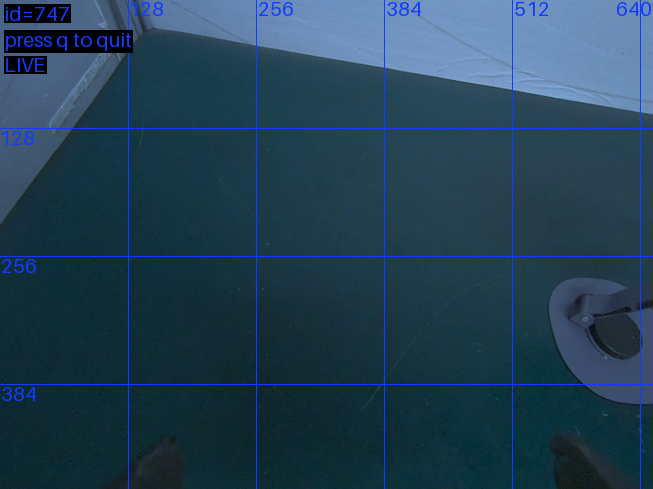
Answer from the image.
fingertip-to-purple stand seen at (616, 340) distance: 22 centimetres
